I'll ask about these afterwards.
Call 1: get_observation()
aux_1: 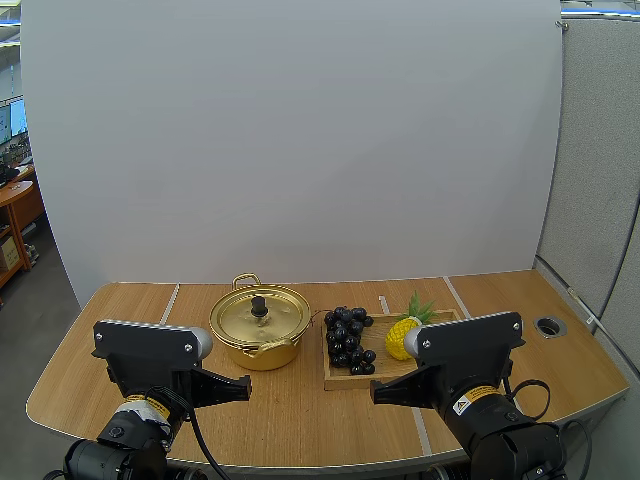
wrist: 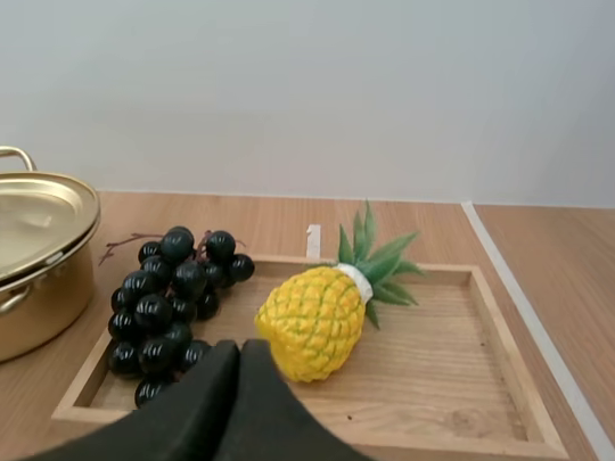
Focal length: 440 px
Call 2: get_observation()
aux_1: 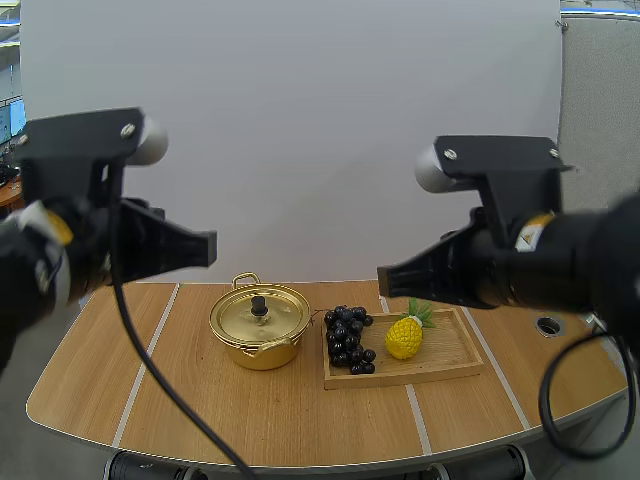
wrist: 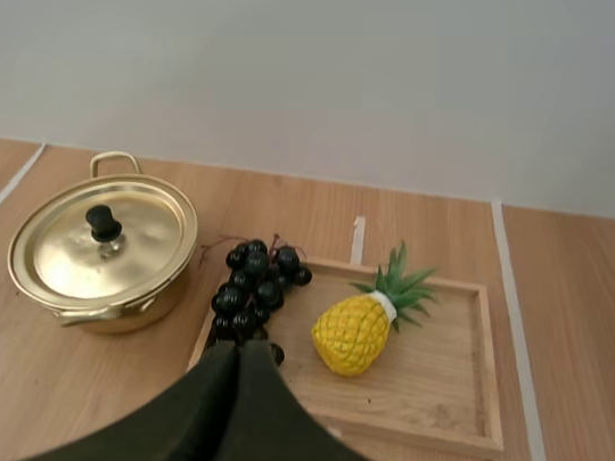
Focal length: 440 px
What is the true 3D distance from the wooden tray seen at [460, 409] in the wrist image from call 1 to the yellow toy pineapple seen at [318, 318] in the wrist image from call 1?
3.9 inches.
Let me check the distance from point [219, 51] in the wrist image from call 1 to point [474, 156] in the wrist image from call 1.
10.8 inches.
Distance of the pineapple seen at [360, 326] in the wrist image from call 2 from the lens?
14.1 inches.
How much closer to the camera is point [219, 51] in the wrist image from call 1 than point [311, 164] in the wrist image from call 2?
5.8 inches.
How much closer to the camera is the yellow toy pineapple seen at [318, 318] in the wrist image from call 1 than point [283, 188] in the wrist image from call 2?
13.0 inches.
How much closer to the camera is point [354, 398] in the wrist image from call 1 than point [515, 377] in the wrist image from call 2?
5.7 inches.
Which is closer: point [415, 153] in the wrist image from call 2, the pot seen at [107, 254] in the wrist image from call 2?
The pot seen at [107, 254] in the wrist image from call 2.
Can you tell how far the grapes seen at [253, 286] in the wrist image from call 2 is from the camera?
15.7 inches.
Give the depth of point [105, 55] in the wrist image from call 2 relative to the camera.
19.5 inches.
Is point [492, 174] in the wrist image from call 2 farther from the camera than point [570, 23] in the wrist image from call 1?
Yes.
